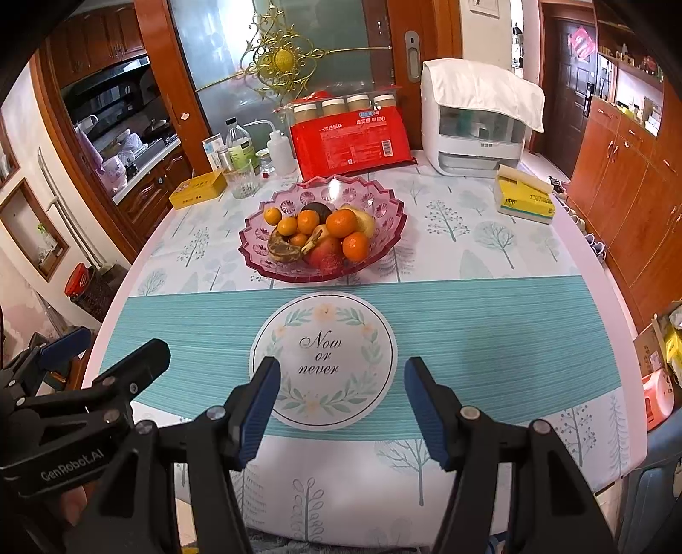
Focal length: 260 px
How far from the camera would you say the yellow tissue pack at pixel 524,200 is?
Answer:
~415 mm
How far from the camera would you say the mat at pixel 323,358 is?
Answer:
~339 mm
How far from the camera would you say the fruits at pixel 323,237 is?
Answer:
~378 mm
How far from the camera would you say pixel 340,469 is?
Answer:
~249 mm
